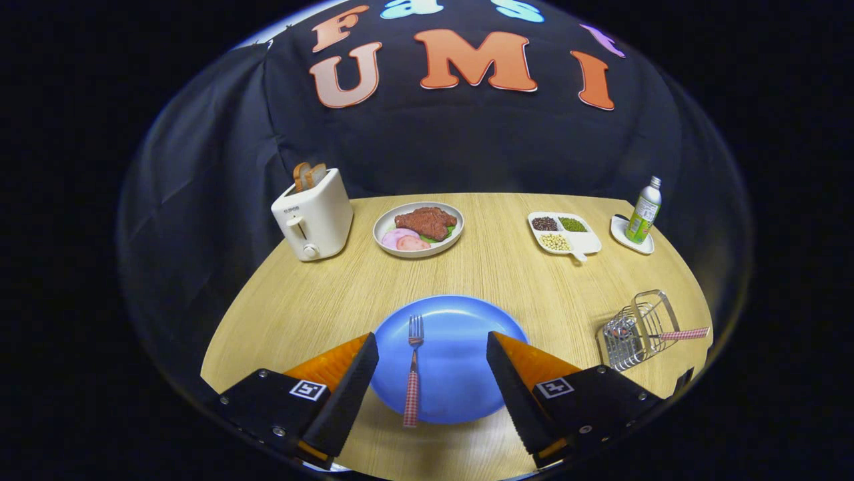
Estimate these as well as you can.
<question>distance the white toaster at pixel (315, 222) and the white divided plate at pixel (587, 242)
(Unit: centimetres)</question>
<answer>It comes to 55.0 centimetres.</answer>
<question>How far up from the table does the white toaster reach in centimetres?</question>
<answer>I'd say 16.6 centimetres.</answer>
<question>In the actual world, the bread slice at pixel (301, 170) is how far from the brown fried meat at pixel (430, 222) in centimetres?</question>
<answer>Best guess: 33.5 centimetres.</answer>
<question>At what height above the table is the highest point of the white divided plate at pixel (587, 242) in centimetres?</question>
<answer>It reaches 2.1 centimetres.</answer>
